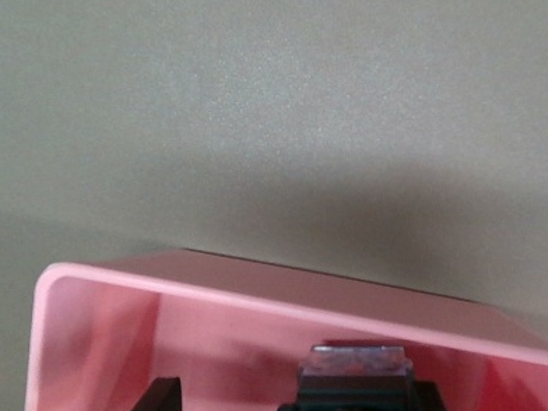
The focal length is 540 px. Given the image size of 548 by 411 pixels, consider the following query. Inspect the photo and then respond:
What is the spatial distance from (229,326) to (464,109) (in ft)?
0.39

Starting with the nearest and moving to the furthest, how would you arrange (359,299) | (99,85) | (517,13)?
(359,299), (517,13), (99,85)

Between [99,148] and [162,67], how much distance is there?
0.128 ft

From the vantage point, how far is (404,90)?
19.2cm

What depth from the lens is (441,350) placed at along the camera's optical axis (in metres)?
0.20

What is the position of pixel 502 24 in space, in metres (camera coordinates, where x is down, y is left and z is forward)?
(-0.064, -0.081, 0.184)

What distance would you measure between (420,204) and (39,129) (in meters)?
0.15

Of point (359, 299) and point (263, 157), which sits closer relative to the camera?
point (359, 299)

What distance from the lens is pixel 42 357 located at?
0.14 m

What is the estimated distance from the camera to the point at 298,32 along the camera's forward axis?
0.642 feet

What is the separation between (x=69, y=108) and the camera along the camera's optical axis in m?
0.21

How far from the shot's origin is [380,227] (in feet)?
0.65

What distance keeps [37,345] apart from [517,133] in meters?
0.17

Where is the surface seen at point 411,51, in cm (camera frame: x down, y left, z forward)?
(-5.5, -4.9, 19.0)

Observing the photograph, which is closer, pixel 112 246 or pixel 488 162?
pixel 488 162

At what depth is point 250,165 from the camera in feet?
0.67

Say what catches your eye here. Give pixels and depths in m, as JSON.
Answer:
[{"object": "pink box", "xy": [95, 334], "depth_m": 0.167}]

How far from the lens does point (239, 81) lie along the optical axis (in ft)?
0.66
